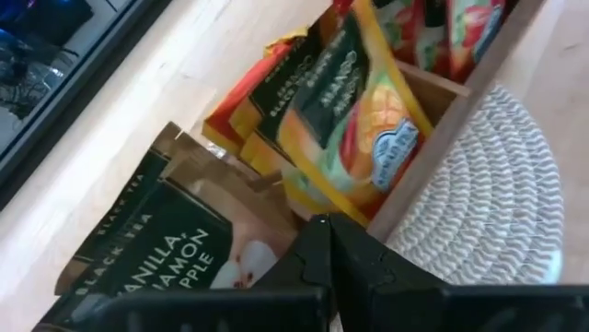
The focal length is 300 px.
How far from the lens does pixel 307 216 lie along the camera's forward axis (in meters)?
0.118

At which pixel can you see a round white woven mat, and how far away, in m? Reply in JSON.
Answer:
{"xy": [488, 204], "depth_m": 0.146}

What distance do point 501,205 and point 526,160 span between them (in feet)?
0.094

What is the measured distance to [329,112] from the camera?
4.30 inches

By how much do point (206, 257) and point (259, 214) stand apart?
0.022 meters

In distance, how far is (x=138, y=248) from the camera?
92 millimetres

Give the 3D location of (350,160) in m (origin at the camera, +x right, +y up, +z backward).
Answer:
(0.021, 0.003, -0.117)

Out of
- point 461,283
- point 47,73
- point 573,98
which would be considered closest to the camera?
point 461,283

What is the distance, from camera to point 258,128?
0.375 feet

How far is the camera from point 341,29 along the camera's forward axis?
0.104 metres

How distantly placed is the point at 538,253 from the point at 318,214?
0.109 metres

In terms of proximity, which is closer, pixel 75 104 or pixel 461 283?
pixel 461 283

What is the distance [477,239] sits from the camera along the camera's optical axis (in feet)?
0.466

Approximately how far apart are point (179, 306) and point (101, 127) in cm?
25.7

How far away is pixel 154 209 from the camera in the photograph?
0.311ft

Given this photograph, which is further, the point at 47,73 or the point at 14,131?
the point at 47,73

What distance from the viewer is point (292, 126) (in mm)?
103

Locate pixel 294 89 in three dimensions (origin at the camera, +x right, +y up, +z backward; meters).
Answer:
(-0.001, 0.031, -0.116)
